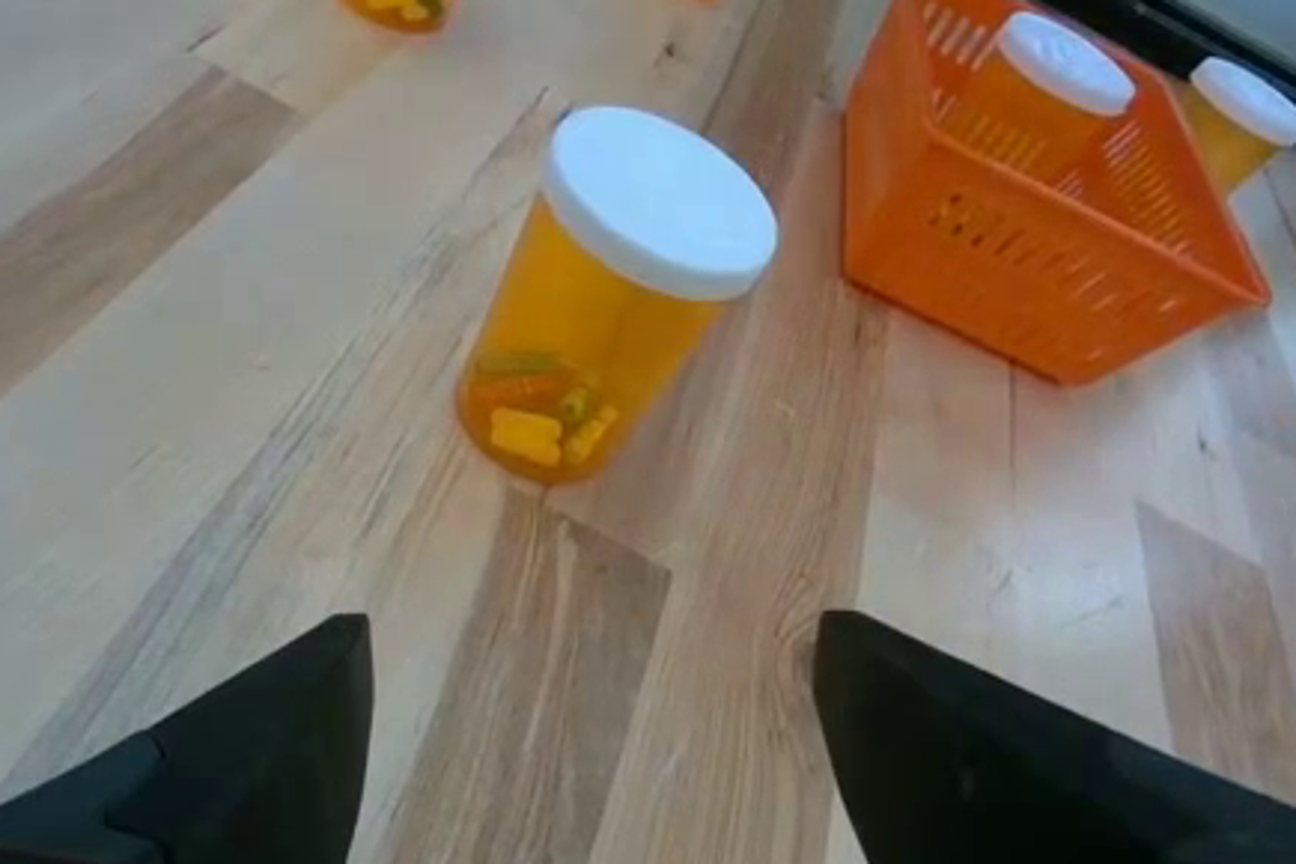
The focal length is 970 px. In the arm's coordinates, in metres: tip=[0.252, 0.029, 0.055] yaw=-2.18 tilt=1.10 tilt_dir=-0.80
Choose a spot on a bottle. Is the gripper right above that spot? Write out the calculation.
Bottle: pixel (606, 296)
Going straight down, the gripper lands at: (433, 858)
Error right in the picture ≈ 0.009 m
Error up in the picture ≈ 0.081 m
Picture right, in the arm's axes = (cos(yaw), sin(yaw)) = (cos(-2.18), sin(-2.18)) = (-0.572, -0.820)
Picture up, in the arm's axes = (-sin(yaw), cos(yaw)) = (0.820, -0.572)
Move = error right × picture right + error up × picture up = 0.009 × (-0.572, -0.820) + 0.081 × (0.820, -0.572) = (0.061, -0.054) m
Target = tip + move = (0.252, 0.029) + (0.061, -0.054) = (0.313, -0.025) m
Distance to move = √(0.061² + (-0.054)²) = 0.081 m
Lined up (within 0.02 m)? 0.081 ≥ 0.02, so no
